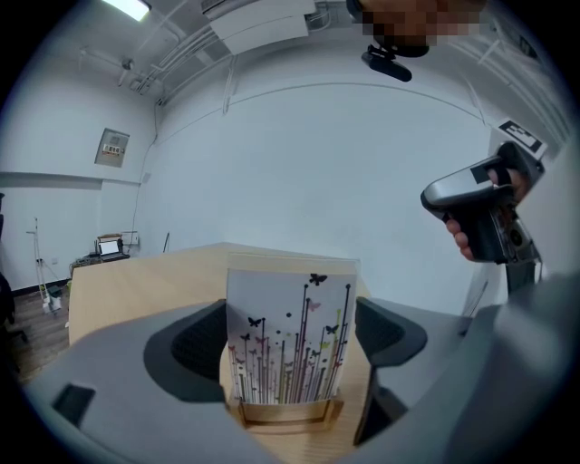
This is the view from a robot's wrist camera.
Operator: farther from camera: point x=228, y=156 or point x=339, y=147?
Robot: Point x=228, y=156
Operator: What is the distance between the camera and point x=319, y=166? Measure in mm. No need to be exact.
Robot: 856 millimetres
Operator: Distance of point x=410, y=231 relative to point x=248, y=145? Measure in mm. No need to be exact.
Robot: 1352 millimetres
